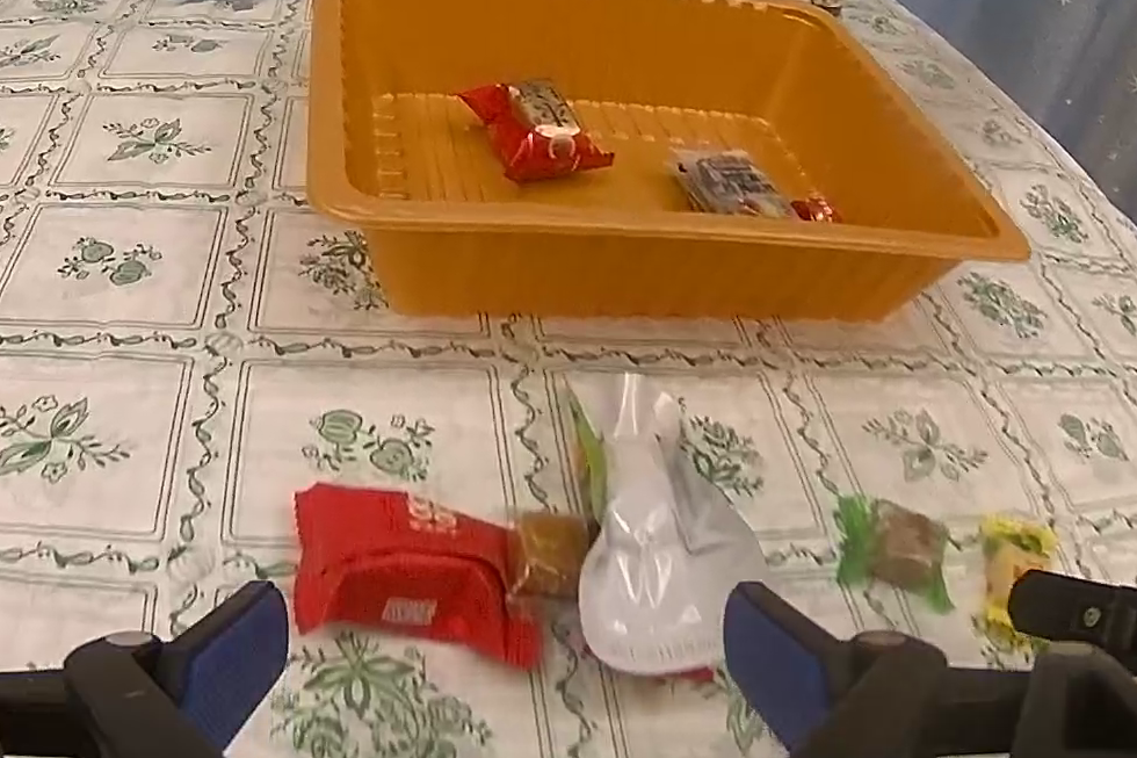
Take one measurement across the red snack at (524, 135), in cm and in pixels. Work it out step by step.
Physical size: about 3.8 cm
Edge pixels: (496, 153), (571, 107)
Size in the image = sqrt((571 - 496)^2 + (153 - 107)^2) = 88 px
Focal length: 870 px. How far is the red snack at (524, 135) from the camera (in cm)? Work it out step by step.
Distance = focal length * physical size / size in the image = 870 * 3.8 / 88 = 37.6 cm
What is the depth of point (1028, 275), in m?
0.394
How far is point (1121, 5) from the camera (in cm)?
86.5
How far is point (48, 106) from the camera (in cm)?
36.1
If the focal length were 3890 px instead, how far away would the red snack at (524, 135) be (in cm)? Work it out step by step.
Distance = focal length * physical size / size in the image = 3890 * 3.8 / 88 = 168.0 cm
